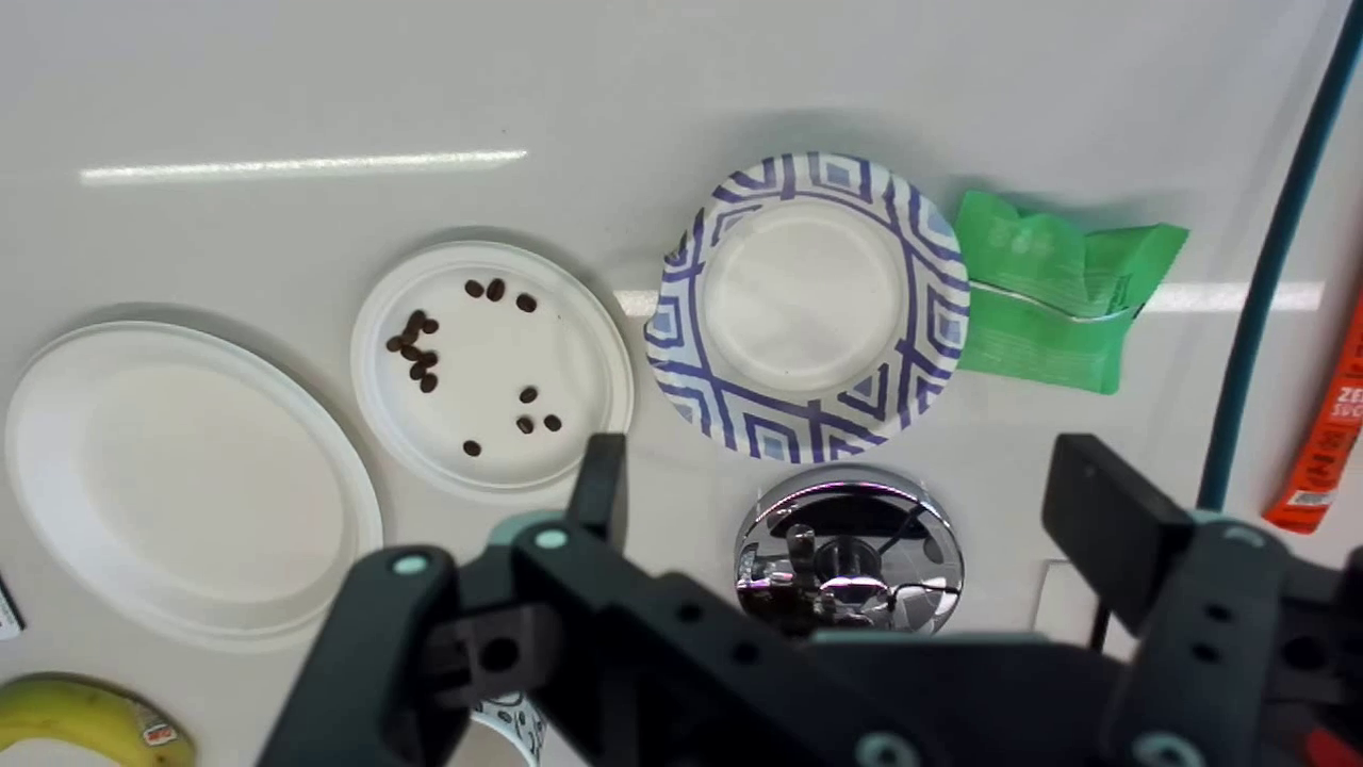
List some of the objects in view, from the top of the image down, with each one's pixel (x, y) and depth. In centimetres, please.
1. green snack packet: [1052, 302], 35.7 cm
2. white round plate: [817, 305], 38.5 cm
3. white round plate: [530, 365], 41.4 cm
4. orange snack packet: [1317, 471], 39.1 cm
5. white round plate: [184, 479], 46.4 cm
6. shiny chrome metal object: [844, 545], 42.6 cm
7. yellow banana: [122, 729], 53.0 cm

